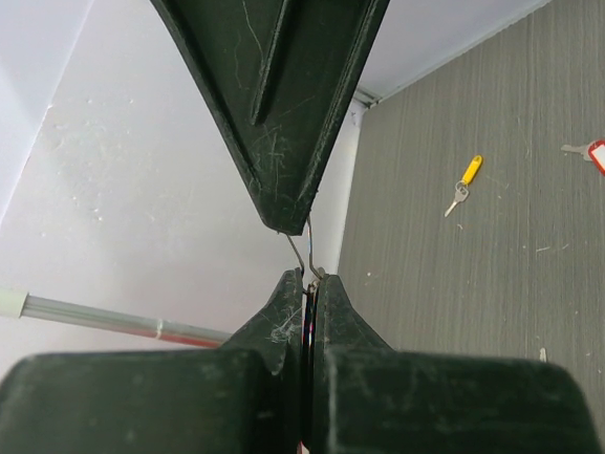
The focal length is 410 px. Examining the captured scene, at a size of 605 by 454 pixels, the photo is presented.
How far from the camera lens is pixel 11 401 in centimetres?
3.3

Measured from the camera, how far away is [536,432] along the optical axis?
30 mm

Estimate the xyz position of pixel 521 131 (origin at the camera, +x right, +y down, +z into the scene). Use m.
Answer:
(0.305, -0.133, 0.560)

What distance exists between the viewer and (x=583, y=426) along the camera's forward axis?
0.101 feet

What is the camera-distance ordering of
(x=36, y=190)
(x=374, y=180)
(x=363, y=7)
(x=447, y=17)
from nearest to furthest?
(x=363, y=7), (x=36, y=190), (x=447, y=17), (x=374, y=180)

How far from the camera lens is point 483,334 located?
0.518m

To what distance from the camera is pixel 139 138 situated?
2.359 ft

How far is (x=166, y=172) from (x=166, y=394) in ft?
2.446

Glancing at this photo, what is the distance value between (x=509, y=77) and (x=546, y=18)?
9.0 cm

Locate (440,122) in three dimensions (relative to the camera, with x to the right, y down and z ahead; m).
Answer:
(0.241, -0.183, 0.710)

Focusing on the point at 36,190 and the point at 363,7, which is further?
the point at 36,190

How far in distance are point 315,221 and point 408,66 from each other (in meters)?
0.372

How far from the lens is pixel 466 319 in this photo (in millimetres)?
548

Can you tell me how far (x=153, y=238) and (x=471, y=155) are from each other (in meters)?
0.538

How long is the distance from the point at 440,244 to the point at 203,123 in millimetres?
483

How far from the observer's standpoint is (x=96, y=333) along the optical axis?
2.126 feet

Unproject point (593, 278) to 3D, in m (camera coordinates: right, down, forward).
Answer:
(0.312, 0.055, 0.425)

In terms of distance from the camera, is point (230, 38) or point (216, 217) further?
point (216, 217)

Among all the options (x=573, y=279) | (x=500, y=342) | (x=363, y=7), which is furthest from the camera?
(x=500, y=342)

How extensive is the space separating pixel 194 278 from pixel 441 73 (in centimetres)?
58.3

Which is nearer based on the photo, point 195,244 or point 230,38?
point 230,38

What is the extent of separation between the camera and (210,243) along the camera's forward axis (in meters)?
0.756

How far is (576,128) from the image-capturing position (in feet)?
1.617
